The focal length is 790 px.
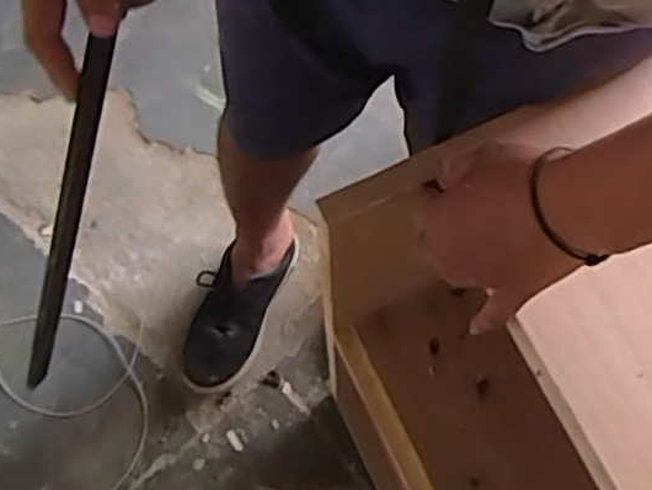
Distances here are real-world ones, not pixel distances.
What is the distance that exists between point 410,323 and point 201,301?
1.762ft

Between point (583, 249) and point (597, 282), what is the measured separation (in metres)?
0.09

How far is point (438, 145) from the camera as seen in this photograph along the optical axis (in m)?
0.50

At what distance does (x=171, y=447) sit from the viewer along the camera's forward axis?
1130mm

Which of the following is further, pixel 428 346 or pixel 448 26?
pixel 428 346

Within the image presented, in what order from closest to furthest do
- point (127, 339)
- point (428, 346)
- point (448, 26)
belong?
point (448, 26) < point (428, 346) < point (127, 339)

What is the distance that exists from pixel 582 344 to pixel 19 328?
927 mm

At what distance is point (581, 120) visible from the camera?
0.52 meters

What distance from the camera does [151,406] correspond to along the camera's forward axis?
1.14 metres

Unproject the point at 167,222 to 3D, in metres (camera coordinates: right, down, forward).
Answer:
(-0.242, -0.035, 1.240)

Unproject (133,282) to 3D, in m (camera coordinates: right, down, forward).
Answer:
(-0.286, 0.056, 1.208)

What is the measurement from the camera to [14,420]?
1150mm

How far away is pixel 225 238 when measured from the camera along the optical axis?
1227 millimetres

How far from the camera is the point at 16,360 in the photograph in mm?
1152

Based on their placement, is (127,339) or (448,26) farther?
(127,339)

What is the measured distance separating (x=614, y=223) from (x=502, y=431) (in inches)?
14.98

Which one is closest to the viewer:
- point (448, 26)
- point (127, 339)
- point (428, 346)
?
point (448, 26)

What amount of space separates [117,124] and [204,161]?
0.515ft

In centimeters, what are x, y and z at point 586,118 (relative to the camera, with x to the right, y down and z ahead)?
(17.4, -8.4, 51.9)

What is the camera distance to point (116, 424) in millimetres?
1137

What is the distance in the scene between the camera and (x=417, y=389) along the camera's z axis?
71.6 centimetres

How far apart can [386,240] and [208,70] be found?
0.71 m
